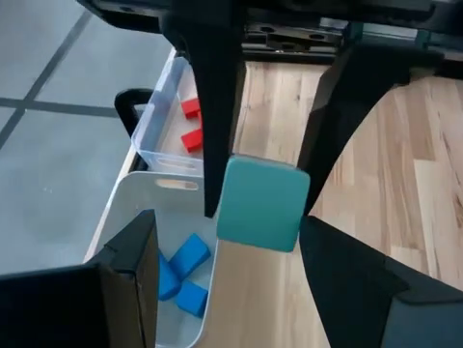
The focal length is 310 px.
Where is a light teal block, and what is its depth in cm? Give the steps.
Position in the image: (265, 188)
Endpoints: (254, 245), (270, 161)
Span in the image = √((270 − 254)² + (245 − 161)²) = 86 px
Real span ≈ 3.1 cm
Depth = focal length × real span / span in the image = 310 × 3.1 / 86 = 11.2 cm
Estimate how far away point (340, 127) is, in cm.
12.1
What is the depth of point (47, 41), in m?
2.231
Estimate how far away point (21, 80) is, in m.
2.015
